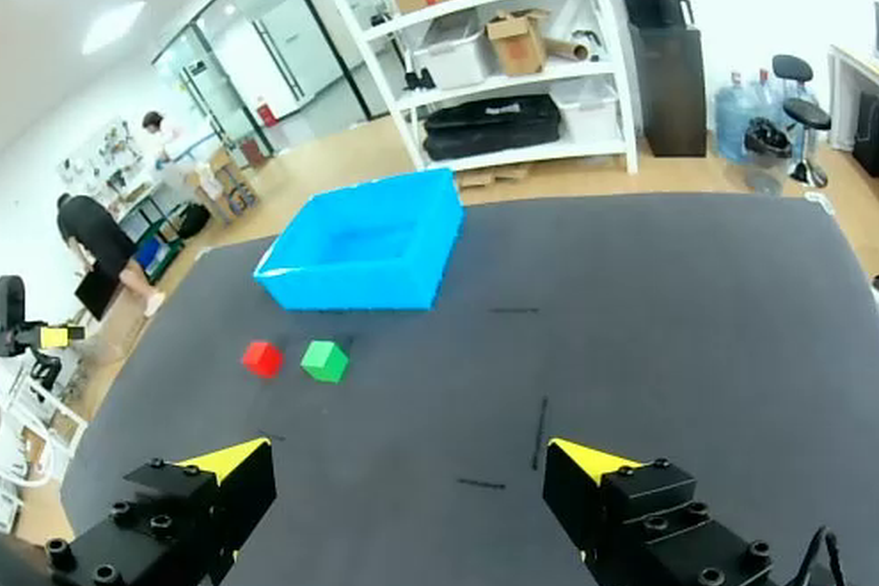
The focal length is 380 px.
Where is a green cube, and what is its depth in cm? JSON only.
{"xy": [324, 363], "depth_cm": 35.5}
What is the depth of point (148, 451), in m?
0.405
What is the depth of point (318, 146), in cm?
336.2
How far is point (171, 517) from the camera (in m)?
0.061
